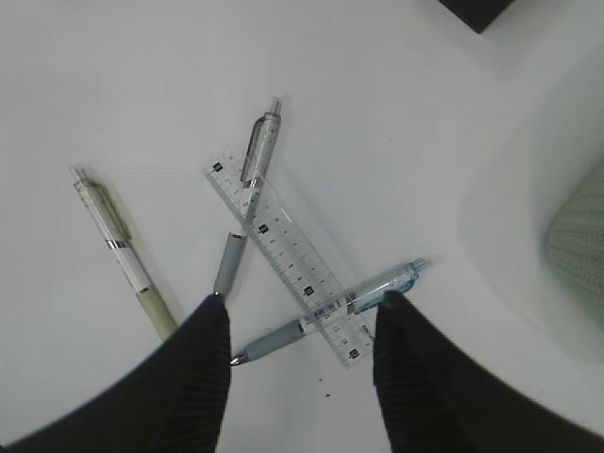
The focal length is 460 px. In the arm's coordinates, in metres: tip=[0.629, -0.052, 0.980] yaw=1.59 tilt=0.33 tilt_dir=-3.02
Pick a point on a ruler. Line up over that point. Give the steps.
Ruler: pixel (283, 249)
Spot straight below the gripper: (303, 219)
Offset right in the image: about -0.013 m
Offset up in the image: about -0.020 m
Image right, in the arm's axes = (cos(yaw), sin(yaw)) = (cos(1.59), sin(1.59)) = (-0.019, 1.000)
Image up, in the arm's axes = (-sin(yaw), cos(yaw)) = (-1.000, -0.019)
Move = offset right * image right + offset up * image up = -0.013 * (-0.019, 1.000) + (-0.020) * (-1.000, -0.019) = (0.020, -0.013) m
Goal = tip + move = (0.629, -0.052) + (0.020, -0.013) = (0.649, -0.065) m
Length of the move = sqrt(0.020^2 + (-0.013)^2) = 0.024 m
Lined up already (within 0.02 m)? 0.024 >= 0.02, so no
